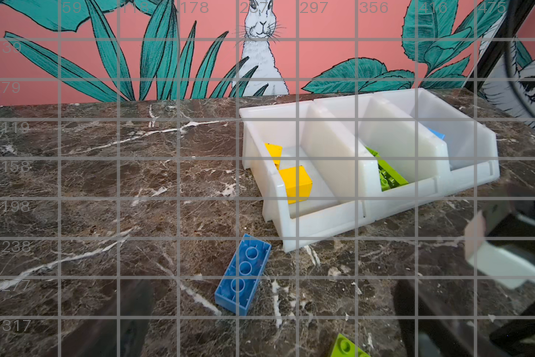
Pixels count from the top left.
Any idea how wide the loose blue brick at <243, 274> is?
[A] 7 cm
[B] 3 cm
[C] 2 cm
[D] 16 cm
B
